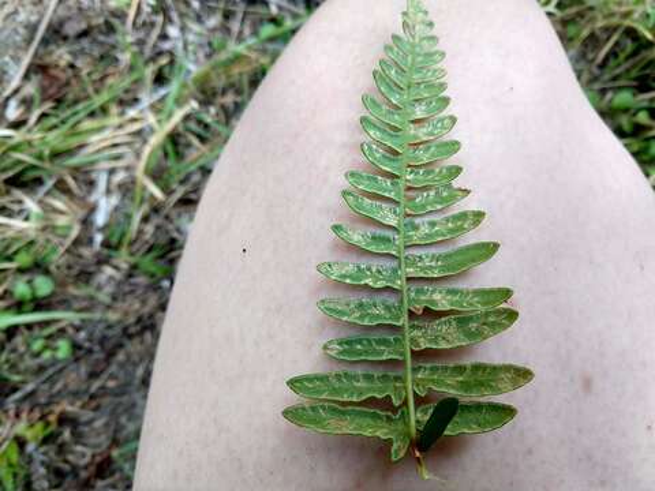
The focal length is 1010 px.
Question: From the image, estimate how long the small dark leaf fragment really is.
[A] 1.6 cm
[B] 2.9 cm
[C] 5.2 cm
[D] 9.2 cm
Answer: [A] 1.6 cm

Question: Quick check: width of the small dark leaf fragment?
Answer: 0.5 cm

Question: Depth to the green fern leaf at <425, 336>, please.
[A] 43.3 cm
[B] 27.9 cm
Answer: [B] 27.9 cm

